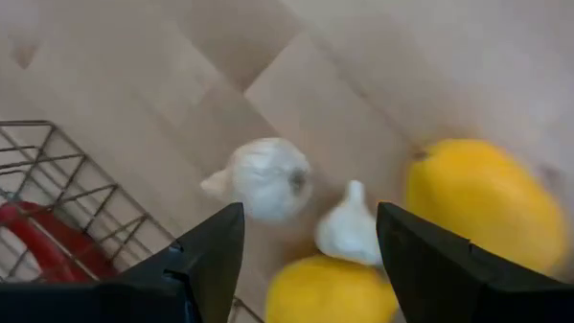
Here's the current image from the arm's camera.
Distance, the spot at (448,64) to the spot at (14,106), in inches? The distance is about 10.6 in.
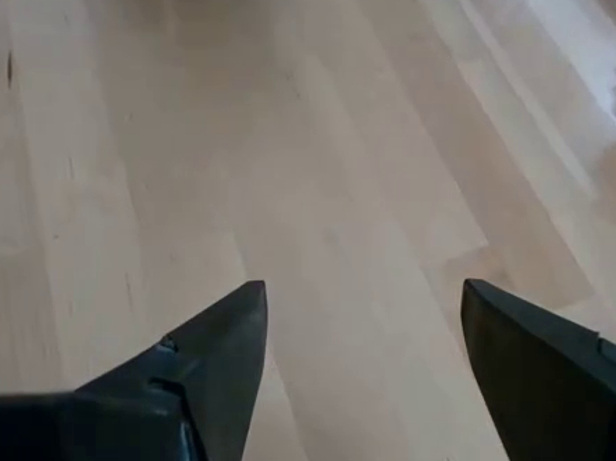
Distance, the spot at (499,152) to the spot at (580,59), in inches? The distance is about 5.0 in.
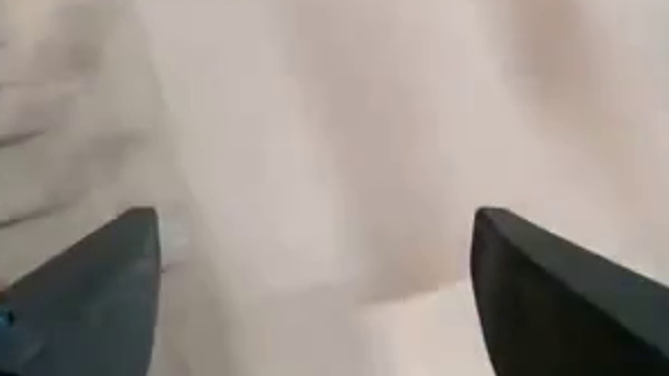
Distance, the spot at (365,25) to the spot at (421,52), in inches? The distance is about 1.0 in.
